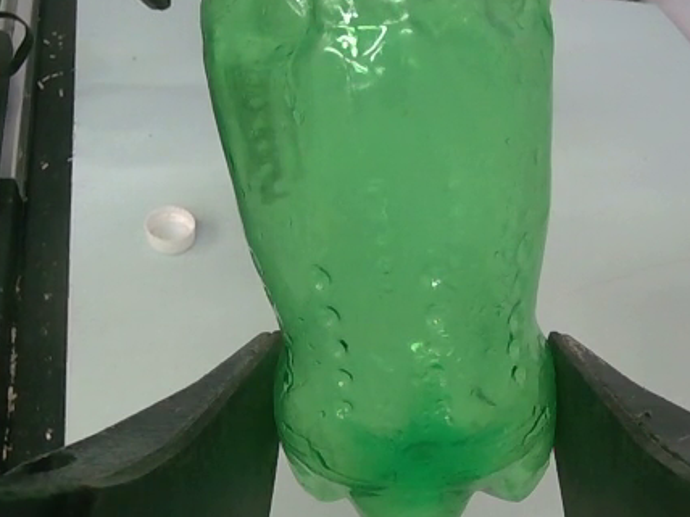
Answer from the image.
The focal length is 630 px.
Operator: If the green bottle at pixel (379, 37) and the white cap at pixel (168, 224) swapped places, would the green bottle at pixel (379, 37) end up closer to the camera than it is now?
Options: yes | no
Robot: no
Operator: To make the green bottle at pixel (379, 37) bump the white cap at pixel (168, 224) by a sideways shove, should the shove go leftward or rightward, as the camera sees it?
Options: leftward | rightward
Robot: leftward
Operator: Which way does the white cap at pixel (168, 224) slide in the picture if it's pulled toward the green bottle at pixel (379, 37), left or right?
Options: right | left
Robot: right
